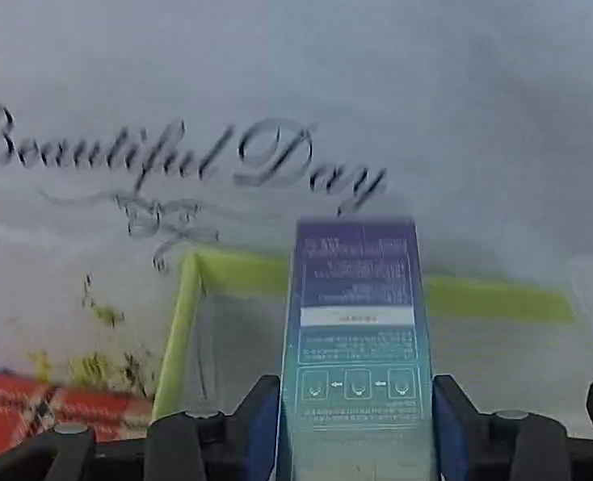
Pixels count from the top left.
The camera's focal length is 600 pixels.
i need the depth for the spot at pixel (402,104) It's about 20 cm away.
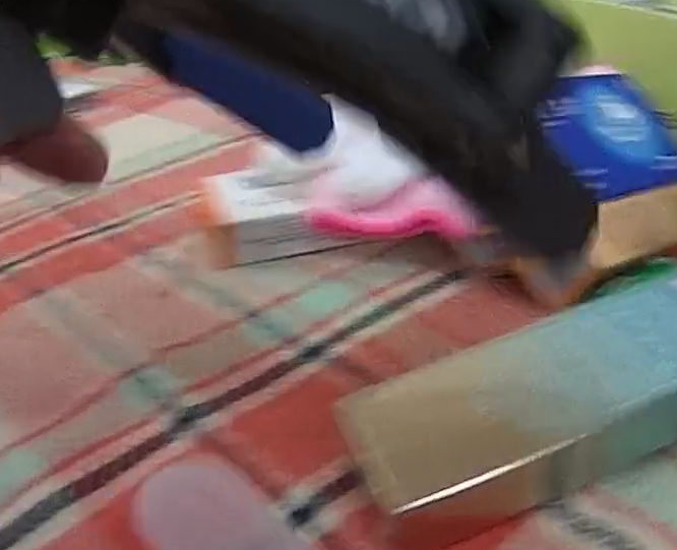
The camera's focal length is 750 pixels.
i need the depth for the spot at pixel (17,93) It's about 12 cm away.
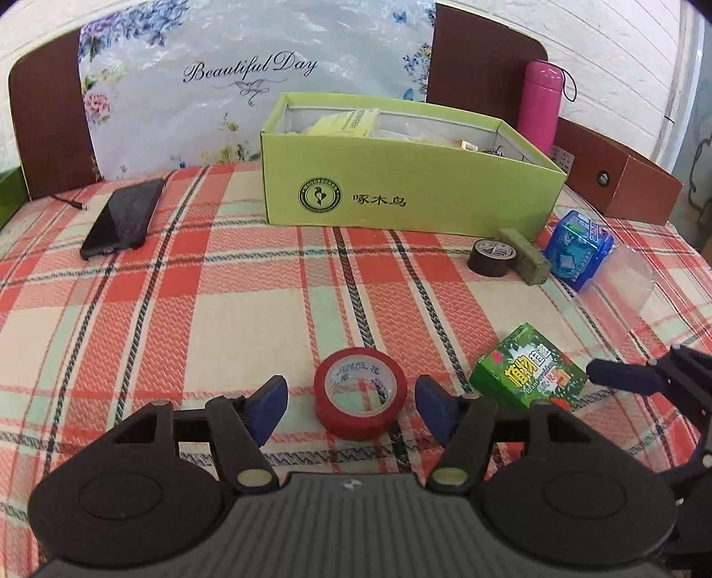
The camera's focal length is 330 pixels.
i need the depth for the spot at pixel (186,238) It's about 26 cm away.
